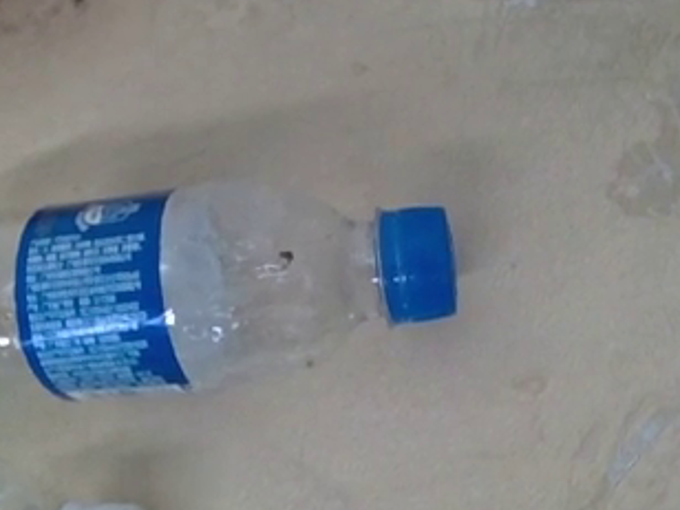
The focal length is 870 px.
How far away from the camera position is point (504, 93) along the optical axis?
0.266 metres

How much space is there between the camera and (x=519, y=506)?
24.0 centimetres

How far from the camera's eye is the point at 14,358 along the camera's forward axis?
0.226m

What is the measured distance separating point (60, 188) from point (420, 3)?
0.437 ft

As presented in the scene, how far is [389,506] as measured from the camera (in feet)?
0.811

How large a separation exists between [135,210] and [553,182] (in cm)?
11.9

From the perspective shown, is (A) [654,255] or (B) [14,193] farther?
(B) [14,193]

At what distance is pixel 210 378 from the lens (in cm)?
22.8

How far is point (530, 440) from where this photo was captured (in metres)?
0.243

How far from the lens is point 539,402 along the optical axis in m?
0.245

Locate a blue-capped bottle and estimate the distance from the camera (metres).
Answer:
(173,294), 0.216 metres

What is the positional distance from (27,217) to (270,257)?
0.235ft

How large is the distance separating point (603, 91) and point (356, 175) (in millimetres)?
75

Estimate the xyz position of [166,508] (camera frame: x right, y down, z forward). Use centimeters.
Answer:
(-5.3, 7.8, 26.1)

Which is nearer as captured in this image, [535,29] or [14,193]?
[535,29]

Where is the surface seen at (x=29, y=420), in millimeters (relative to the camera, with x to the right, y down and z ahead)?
(-102, 54, 276)

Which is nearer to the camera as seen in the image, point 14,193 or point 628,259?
point 628,259

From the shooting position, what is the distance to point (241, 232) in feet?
0.721
